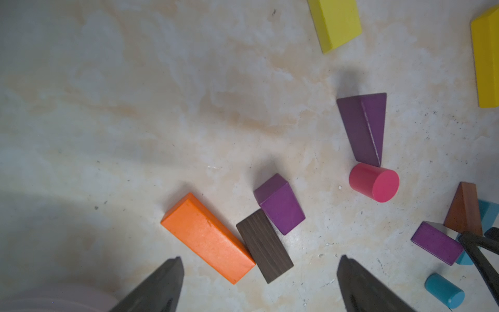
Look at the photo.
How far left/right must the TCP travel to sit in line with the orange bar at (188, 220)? The horizontal offset in the image from the tool tip to the orange bar at (188, 220) is 55 millimeters left.
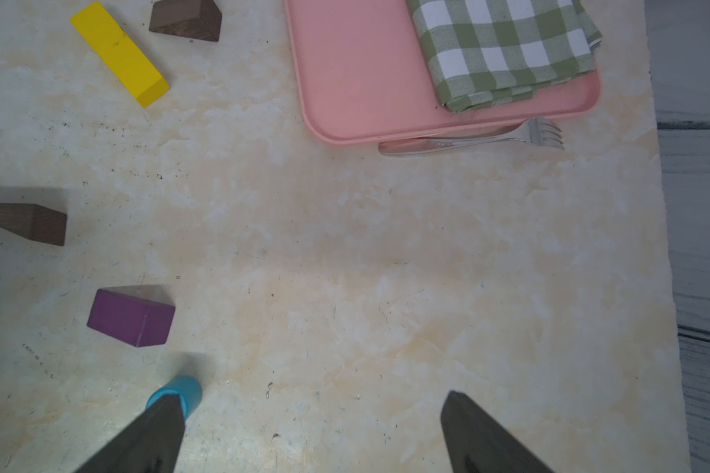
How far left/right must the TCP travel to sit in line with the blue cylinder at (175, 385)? The horizontal offset in the image from the tool tip to the blue cylinder at (175, 385) is 105 millimeters left.
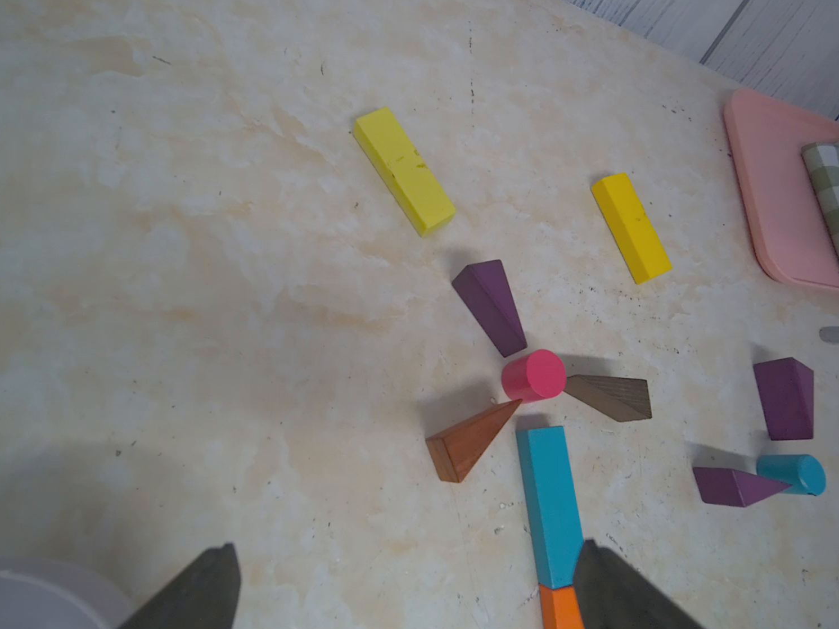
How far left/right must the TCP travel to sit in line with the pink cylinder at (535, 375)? The horizontal offset in the image from the tool tip to the pink cylinder at (535, 375) is 88 millimeters right.
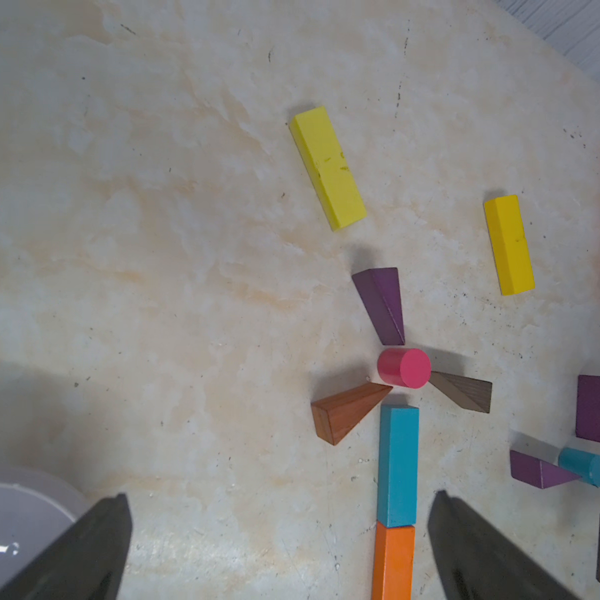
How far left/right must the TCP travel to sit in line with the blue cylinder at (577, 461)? The horizontal offset in the image from the tool tip to the blue cylinder at (577, 461) is 307 millimeters right.
